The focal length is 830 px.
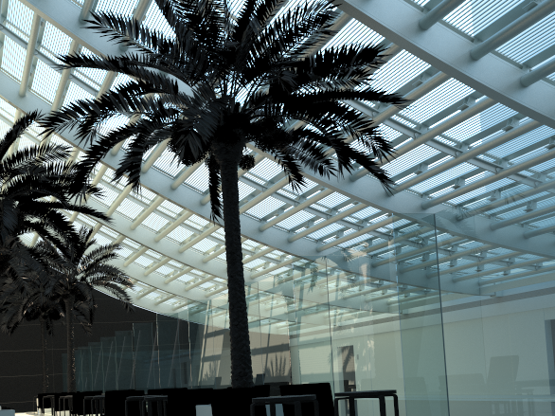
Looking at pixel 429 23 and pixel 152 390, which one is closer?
pixel 429 23

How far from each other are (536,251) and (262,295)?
708 centimetres

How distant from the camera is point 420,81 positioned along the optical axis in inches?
577

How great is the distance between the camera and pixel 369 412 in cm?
1027

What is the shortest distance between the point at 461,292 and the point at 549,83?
6.49m

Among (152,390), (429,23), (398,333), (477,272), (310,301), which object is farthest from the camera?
(152,390)

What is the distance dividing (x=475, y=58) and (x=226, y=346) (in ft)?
22.5

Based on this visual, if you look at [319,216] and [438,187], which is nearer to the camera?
[438,187]

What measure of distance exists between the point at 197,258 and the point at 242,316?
18.6 meters

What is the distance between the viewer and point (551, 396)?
716 cm

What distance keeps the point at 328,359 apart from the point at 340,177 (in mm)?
8110

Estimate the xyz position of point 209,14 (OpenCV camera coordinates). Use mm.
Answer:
(-880, -2455, 11032)

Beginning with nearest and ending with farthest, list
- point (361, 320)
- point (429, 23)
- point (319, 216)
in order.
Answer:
1. point (361, 320)
2. point (429, 23)
3. point (319, 216)

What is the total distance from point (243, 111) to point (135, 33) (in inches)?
71.3

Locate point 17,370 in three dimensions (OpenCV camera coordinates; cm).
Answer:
(-1255, 777, 3879)

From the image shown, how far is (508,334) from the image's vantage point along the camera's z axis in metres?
7.77

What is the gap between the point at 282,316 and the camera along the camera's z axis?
516 inches

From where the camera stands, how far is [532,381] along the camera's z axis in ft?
24.3

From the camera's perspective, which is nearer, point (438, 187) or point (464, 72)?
point (464, 72)

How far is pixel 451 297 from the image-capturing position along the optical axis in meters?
8.68

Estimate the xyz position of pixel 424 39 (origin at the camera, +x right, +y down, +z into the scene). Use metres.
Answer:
(2.21, -2.50, 12.98)

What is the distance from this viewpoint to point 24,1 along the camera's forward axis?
17264 millimetres

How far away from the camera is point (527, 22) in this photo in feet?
39.5
